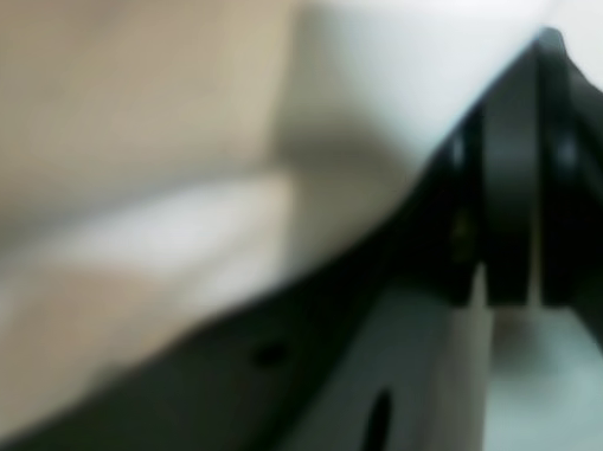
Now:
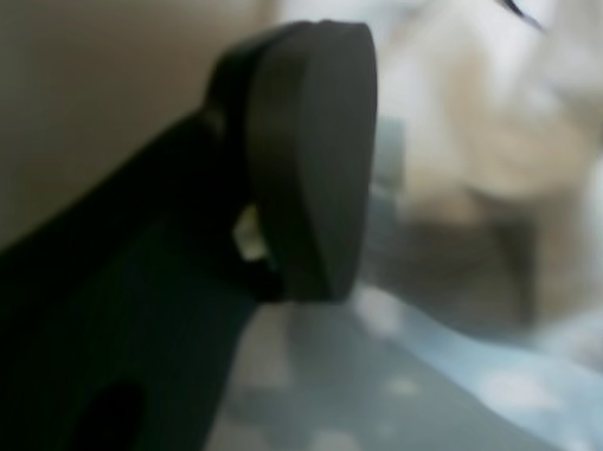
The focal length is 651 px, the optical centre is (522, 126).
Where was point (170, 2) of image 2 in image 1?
out of view
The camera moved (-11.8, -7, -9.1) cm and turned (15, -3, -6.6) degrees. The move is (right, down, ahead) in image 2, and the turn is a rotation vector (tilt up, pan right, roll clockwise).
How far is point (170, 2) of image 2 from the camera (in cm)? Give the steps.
In image 1: out of view, so can't triangulate
Depth by eye ≈ 23.7 cm
